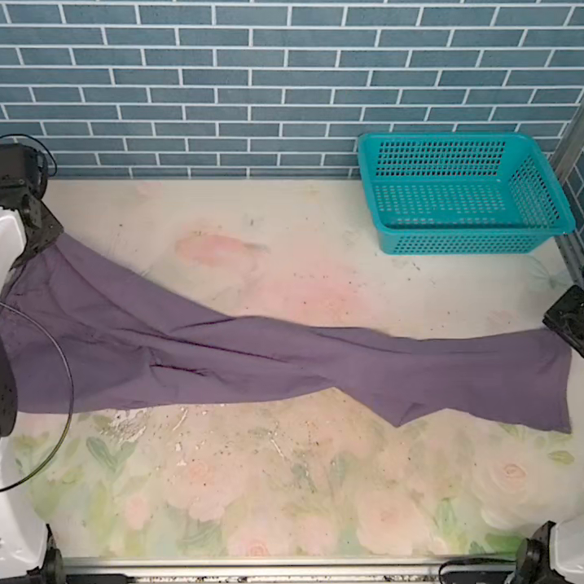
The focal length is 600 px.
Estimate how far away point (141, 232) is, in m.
1.152
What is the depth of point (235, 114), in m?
1.149
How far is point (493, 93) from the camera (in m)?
1.106
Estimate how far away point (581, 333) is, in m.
0.816
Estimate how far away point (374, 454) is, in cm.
88.6
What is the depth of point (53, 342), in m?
0.980
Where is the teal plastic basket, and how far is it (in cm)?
(421, 194), 121.6 cm
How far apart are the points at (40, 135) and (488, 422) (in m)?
0.955
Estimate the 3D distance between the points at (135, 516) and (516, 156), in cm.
95.1
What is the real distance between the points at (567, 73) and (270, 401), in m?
0.783
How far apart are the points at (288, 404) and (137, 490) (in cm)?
25.6
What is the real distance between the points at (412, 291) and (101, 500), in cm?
61.8
